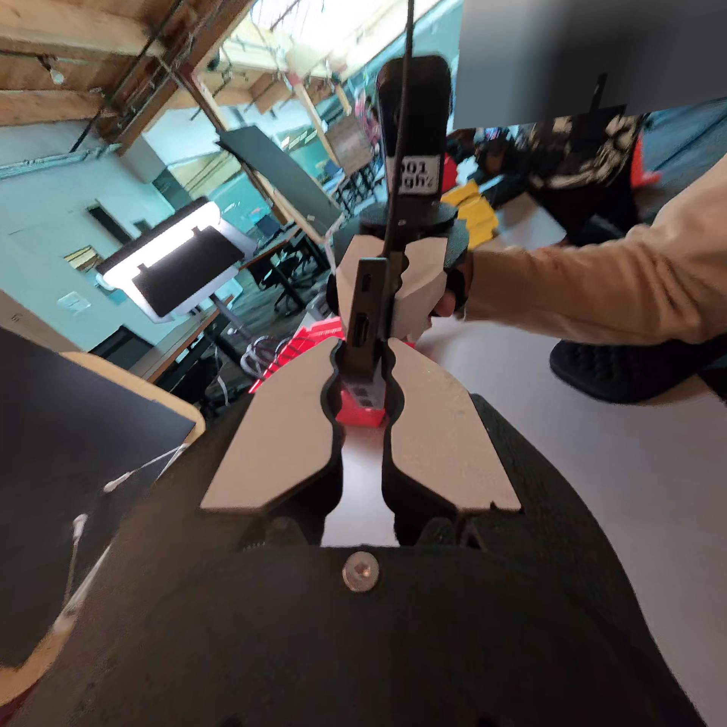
**Question:** How far is the surface at (177, 47) from where the picture was taken? Report lengths in metres. Return JSON.
**Answer:** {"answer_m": 4.003}

**Question:** What distance is the surface at (70, 473) from the camera at? Report lengths in metres. Return JSON.
**Answer:** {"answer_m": 0.373}

**Question:** How far back from the lens is the surface at (713, 138)? Report lengths in metres. Return JSON.
**Answer:** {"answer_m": 1.815}

**Question:** From the camera, how far is the surface at (29, 309)? Report lengths in metres. Return JSON.
**Answer:** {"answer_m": 3.610}

